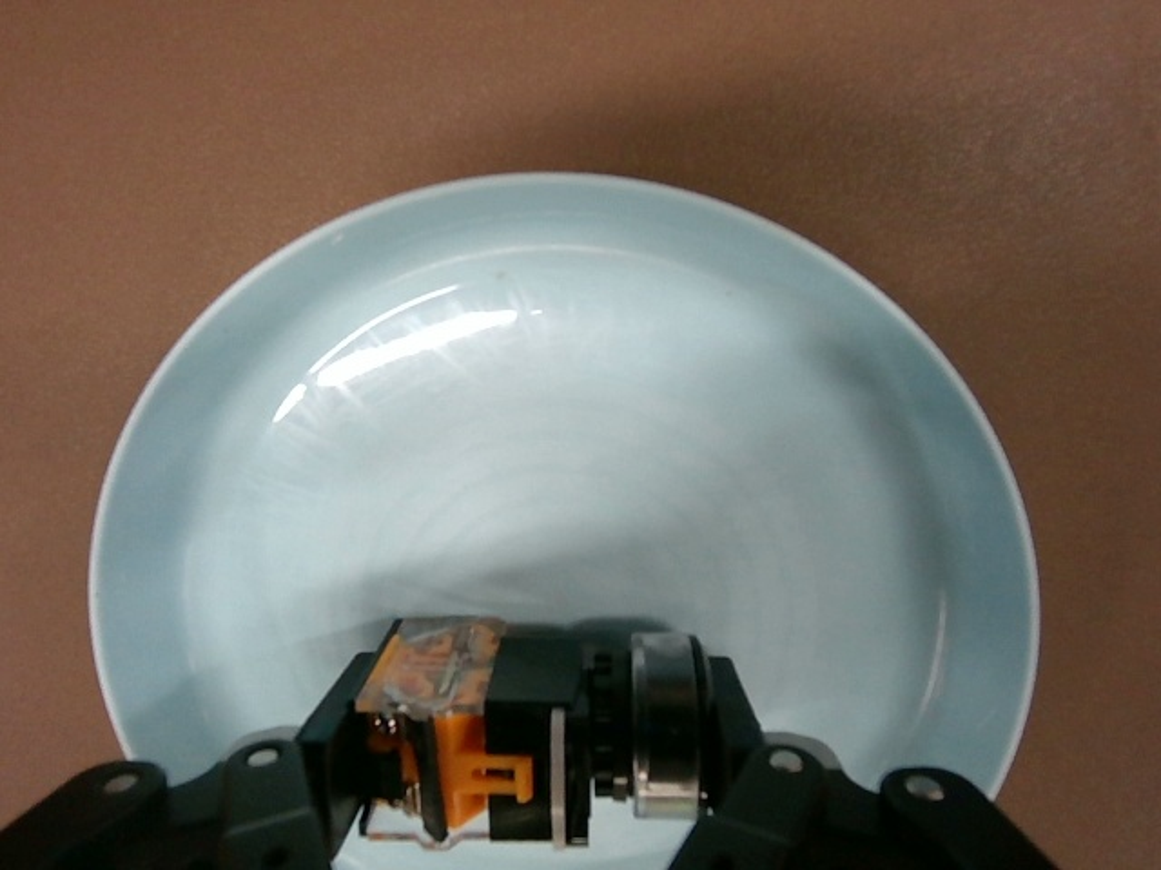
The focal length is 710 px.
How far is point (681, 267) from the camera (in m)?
0.13
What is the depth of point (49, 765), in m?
0.17
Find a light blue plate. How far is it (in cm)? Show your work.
Location: (517, 397)
Edge pixels: (109, 470), (1014, 488)
Size in pixels = √((1014 - 109)² + (488 - 470)²) = 905 px
Real size ≈ 16.7 cm
Distance from the camera = focal length · real size / size in pixels = 710 · 16.7 / 905 = 13.1 cm
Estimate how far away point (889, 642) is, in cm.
14.8
